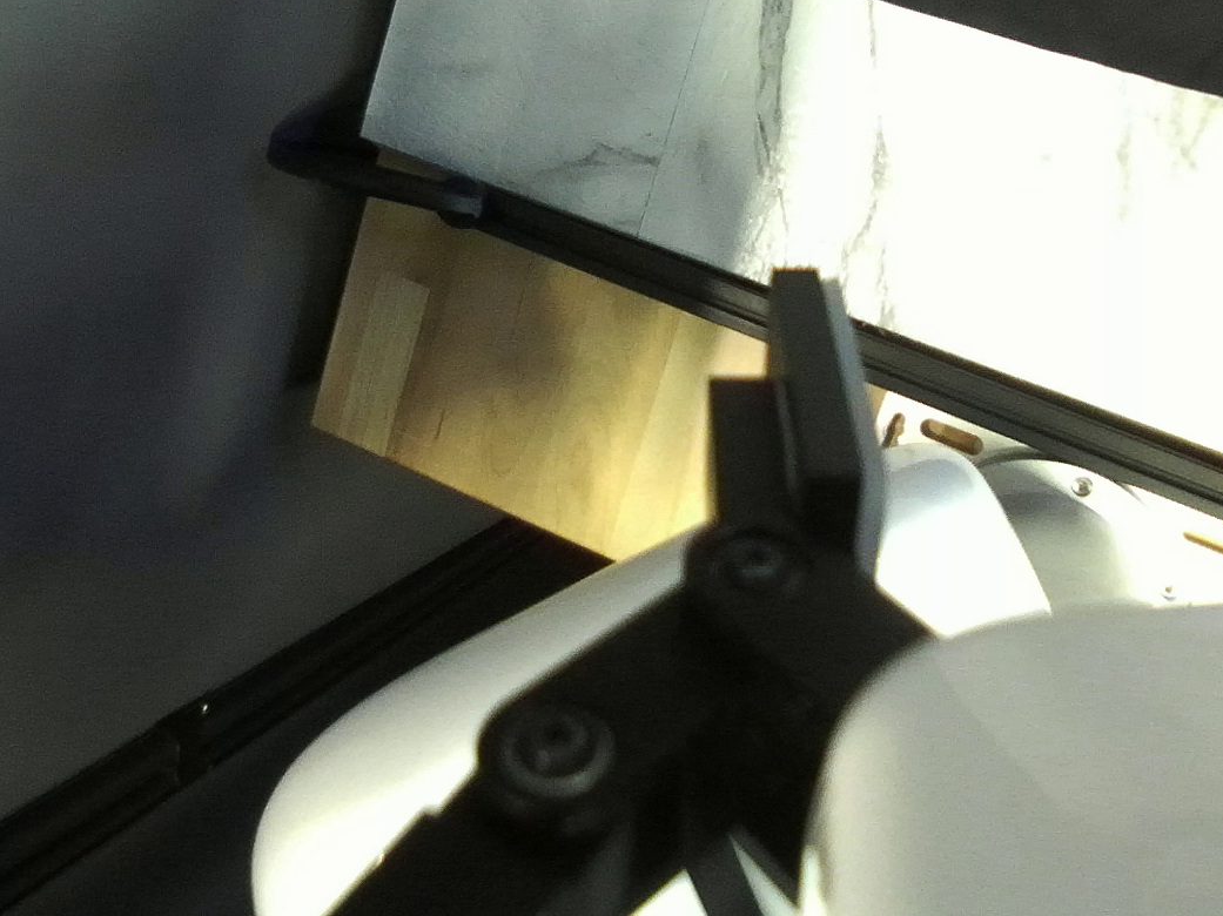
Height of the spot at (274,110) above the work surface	38 mm
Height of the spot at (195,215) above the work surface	79 mm
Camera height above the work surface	573 mm
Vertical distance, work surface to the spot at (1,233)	188 mm
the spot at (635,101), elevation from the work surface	0 mm
